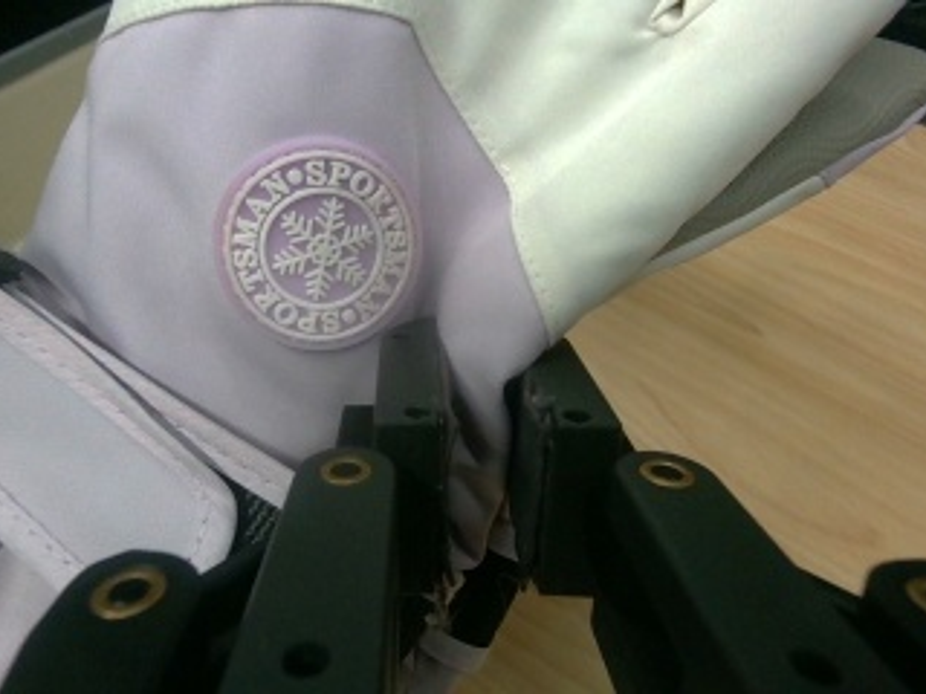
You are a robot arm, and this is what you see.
**Question:** Could you tell me the width of the round embossed logo at 319,247, in inches? Return JSON.
**Answer:** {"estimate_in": 1.1}

**Question:** Tell me how far into the scene the round embossed logo at 319,247 sits, measured from the camera. Use inches. Return JSON.
**Answer:** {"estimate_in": 3.4}

**Question:** Estimate how far from the lens the glove at 351,166 is. Use inches. Return JSON.
**Answer:** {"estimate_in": 3.4}

